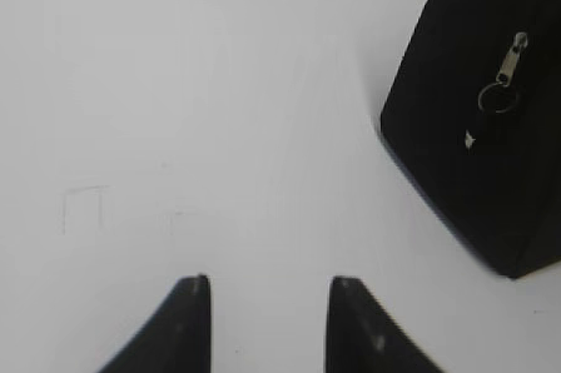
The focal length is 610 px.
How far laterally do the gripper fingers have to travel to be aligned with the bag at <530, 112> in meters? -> 0.134 meters right
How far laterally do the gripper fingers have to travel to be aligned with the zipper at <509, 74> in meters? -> 0.125 meters right
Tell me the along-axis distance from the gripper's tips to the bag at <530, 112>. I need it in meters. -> 0.197 meters
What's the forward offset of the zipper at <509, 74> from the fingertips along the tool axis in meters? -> 0.207 meters
